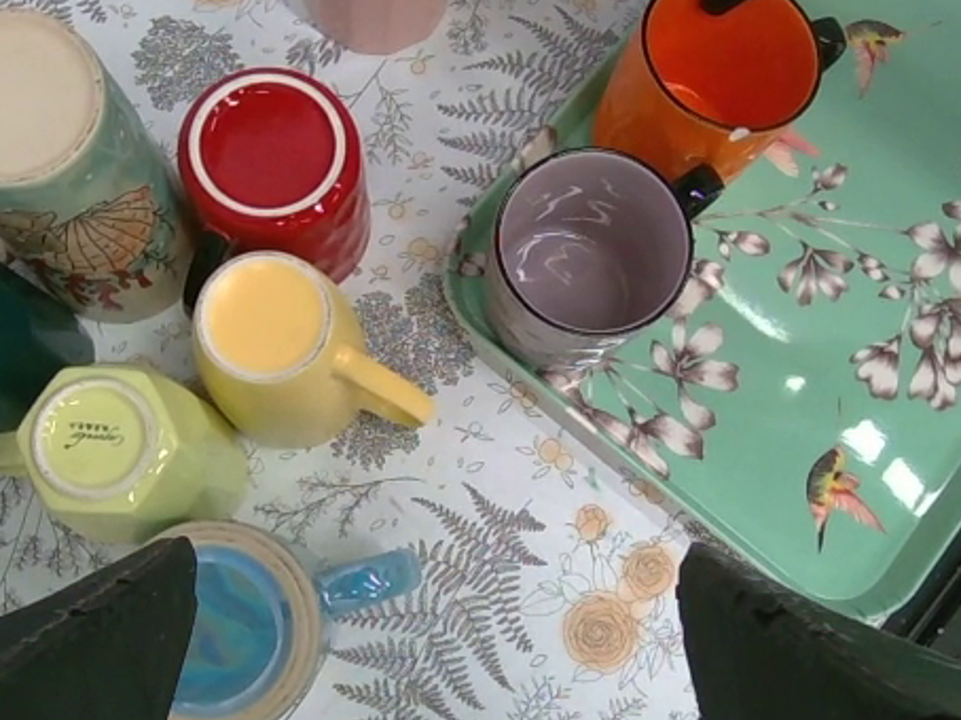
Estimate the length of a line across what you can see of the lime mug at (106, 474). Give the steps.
True span ~ 7.0 cm
Edge pixels: (70, 526), (173, 381)
Span in pixels = sqrt((173 - 70)**2 + (526 - 381)**2) = 178 px
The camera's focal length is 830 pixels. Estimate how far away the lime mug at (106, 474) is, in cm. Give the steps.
Distance = focal length * true span / span in pixels = 830 * 7.0 / 178 = 32.6 cm
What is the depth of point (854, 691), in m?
0.085
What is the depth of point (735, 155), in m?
0.391
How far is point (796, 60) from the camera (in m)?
0.383
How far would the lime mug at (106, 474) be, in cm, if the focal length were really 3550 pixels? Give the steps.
Distance = focal length * true span / span in pixels = 3550 * 7.0 / 178 = 139.6 cm
